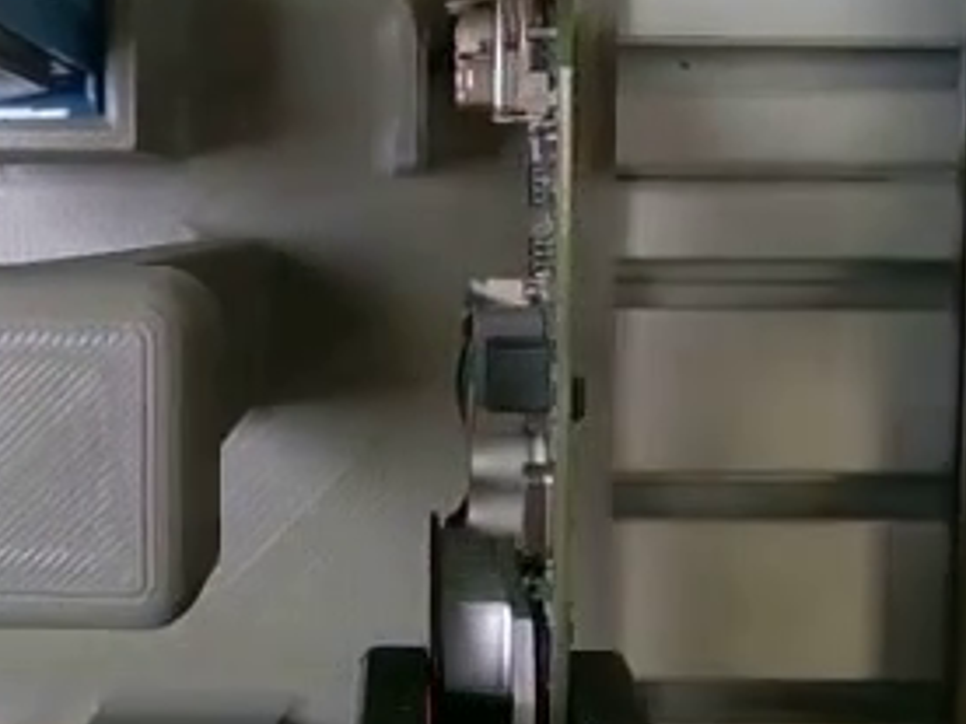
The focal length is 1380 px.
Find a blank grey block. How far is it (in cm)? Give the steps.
Pixel: (43, 407)
Edges: (47, 267), (47, 624)
Span in pixels = 624 − 267 = 357 px
Real span ≈ 2.8 cm
Distance = focal length × real span ÷ span in pixels = 1380 × 2.8 ÷ 357 = 10.8 cm
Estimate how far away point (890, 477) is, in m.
0.255
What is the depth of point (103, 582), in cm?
10.8
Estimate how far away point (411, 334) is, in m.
0.248
